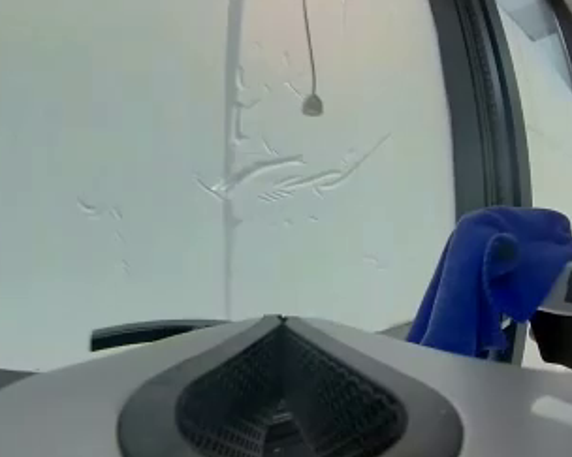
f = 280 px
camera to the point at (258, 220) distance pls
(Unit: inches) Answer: 11.4 in
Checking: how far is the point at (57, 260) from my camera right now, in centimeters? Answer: 20.7 cm
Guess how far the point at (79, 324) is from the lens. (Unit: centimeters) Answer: 21.8 cm
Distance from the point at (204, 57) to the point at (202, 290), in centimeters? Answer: 23.7 cm
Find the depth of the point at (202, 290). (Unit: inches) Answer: 10.5 in
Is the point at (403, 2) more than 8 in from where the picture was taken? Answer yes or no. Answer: Yes
